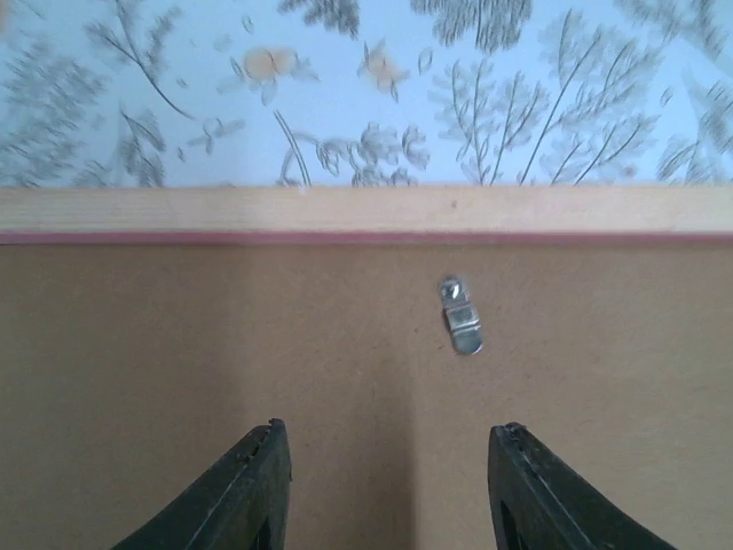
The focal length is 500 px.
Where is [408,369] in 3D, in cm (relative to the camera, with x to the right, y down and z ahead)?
(1.3, 2.8, 14.9)

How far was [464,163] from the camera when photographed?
0.545 feet

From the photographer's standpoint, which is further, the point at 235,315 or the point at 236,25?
the point at 236,25

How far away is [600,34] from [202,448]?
7.59 inches

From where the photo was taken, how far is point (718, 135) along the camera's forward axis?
16.2cm

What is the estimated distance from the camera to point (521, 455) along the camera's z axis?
76 mm

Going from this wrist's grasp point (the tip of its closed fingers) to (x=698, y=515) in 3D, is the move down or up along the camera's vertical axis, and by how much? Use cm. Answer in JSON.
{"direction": "down", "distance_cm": 3.1}

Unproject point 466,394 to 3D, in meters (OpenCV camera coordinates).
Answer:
(0.029, 0.035, 0.145)

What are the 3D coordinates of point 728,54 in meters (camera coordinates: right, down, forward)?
(0.128, -0.078, 0.170)

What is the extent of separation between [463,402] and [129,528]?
0.100m

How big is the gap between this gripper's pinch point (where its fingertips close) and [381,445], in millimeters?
50

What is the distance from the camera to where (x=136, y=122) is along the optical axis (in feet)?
0.594

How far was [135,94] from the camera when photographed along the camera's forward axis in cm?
18.5

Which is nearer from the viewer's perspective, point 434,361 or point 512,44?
point 434,361

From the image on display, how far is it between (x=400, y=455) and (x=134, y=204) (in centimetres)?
10.9

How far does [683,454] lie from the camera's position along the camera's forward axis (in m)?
0.136

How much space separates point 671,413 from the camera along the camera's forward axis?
0.455 feet

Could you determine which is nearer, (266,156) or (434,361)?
(434,361)

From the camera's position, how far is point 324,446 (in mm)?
143

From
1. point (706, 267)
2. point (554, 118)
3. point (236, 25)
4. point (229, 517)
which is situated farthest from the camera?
point (236, 25)

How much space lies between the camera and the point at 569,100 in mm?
170

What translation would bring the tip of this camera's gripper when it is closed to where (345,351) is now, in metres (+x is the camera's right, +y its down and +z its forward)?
(-0.010, -0.011, 0.057)

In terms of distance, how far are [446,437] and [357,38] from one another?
14.3cm

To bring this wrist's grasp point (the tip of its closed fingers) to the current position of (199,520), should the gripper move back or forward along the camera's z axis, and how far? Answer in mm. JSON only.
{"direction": "back", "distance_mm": 35}

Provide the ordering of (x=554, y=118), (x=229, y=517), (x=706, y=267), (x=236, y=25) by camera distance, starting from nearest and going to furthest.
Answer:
1. (x=229, y=517)
2. (x=706, y=267)
3. (x=554, y=118)
4. (x=236, y=25)

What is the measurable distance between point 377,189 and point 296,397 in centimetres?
6.7

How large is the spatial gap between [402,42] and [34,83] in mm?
141
